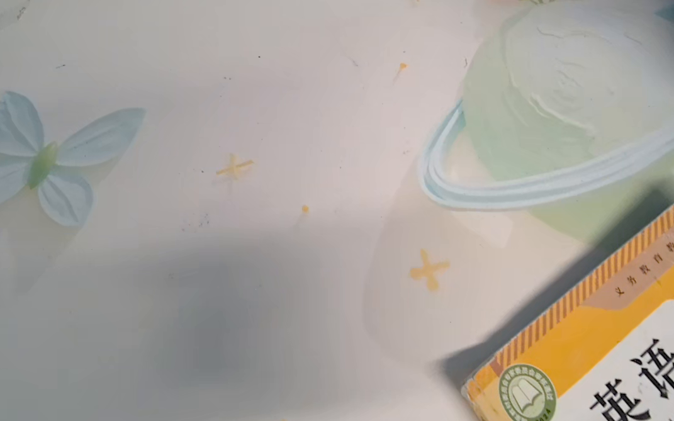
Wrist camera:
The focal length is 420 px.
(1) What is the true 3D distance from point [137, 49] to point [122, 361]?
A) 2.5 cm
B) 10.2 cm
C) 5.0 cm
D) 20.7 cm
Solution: D)
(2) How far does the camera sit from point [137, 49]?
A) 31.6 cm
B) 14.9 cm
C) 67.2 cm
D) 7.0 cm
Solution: A)
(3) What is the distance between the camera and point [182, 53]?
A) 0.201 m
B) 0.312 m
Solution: B)
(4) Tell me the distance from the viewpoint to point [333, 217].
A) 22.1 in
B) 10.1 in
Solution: B)
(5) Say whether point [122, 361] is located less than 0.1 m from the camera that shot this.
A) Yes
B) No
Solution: B)
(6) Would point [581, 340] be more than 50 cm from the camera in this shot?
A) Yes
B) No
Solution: B)
